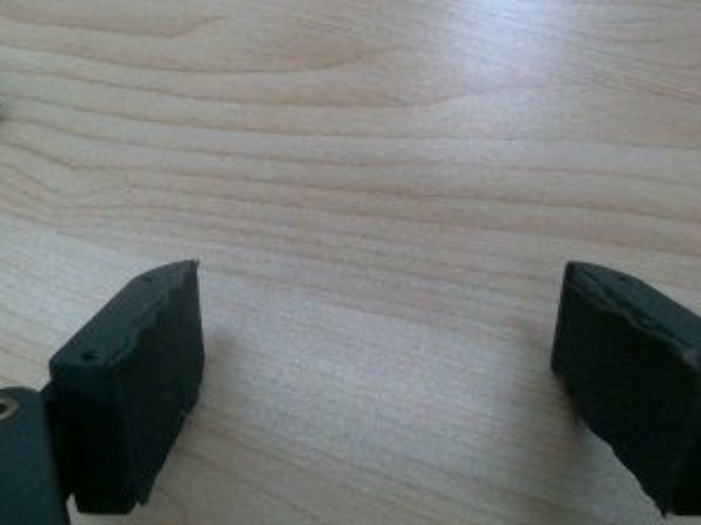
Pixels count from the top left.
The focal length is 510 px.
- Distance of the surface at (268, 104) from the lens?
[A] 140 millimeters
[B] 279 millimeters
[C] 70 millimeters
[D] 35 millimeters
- A
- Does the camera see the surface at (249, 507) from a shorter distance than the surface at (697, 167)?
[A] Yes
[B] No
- A
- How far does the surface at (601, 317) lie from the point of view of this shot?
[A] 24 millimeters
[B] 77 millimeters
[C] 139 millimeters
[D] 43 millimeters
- B
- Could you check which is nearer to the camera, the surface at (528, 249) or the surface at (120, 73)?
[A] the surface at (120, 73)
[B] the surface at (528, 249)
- B
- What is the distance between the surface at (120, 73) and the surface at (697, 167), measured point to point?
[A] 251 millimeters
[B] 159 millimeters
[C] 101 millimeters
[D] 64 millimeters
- B
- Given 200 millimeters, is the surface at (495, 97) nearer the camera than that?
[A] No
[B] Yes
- B
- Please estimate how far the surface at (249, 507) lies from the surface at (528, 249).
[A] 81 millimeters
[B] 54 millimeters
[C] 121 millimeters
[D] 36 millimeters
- A
